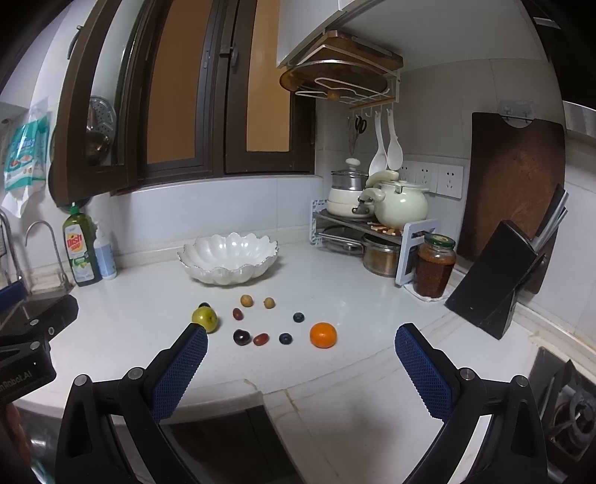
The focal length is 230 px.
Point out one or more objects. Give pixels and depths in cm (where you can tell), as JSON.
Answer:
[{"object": "green apple", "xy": [205, 319], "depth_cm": 36.7}, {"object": "stove", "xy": [570, 401]}, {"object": "jar", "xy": [434, 264], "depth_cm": 46.7}, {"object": "cutting board", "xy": [517, 185]}, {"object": "empty white scalloped bowl", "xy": [228, 256], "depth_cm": 69.9}, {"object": "pot rack", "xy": [364, 228], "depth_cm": 61.5}]

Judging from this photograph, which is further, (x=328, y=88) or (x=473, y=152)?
(x=328, y=88)

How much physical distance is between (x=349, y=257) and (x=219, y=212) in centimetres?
45.8

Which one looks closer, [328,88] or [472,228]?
[472,228]

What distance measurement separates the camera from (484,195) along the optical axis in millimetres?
412

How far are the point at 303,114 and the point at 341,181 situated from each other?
0.35 m

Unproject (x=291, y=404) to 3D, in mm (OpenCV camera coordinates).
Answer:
(-13, 195, 257)

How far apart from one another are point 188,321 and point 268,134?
0.70 metres

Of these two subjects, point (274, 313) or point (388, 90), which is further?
point (388, 90)

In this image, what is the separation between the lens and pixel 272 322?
42.5 cm

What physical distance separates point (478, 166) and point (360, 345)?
19.89 inches

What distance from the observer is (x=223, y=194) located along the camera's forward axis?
709 mm

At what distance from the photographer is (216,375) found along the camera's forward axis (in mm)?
294

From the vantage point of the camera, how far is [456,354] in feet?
1.04

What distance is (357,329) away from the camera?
40.8 centimetres

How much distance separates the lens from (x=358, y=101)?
24.50 inches

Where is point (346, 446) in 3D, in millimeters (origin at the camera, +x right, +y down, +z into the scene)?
(52, 221, 195)

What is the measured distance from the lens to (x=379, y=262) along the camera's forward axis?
0.61 meters
